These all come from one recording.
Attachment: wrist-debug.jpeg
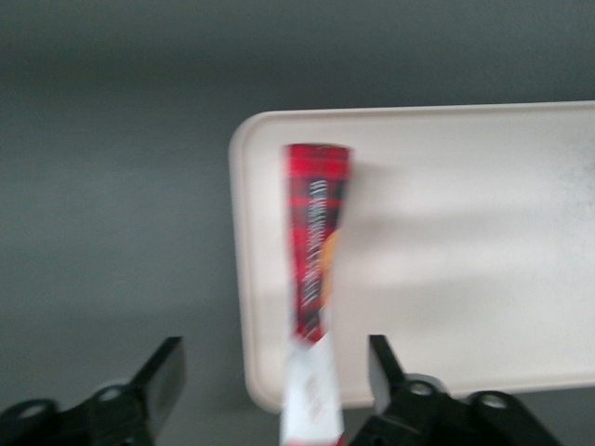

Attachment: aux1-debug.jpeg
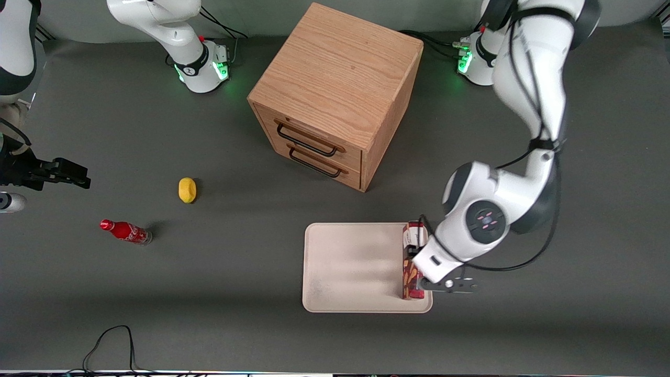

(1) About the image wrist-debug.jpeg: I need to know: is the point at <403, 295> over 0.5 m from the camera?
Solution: no
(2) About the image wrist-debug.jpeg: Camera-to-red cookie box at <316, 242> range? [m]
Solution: 0.293 m
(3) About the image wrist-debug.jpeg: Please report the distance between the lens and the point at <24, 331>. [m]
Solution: 0.318 m
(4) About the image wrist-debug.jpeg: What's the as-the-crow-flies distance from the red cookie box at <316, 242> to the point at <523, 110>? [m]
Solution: 0.228 m
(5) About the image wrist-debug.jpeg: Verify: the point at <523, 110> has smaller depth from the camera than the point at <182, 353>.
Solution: no
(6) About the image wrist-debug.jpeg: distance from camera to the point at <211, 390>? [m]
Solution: 0.335 m
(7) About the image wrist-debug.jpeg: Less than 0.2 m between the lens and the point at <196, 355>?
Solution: no
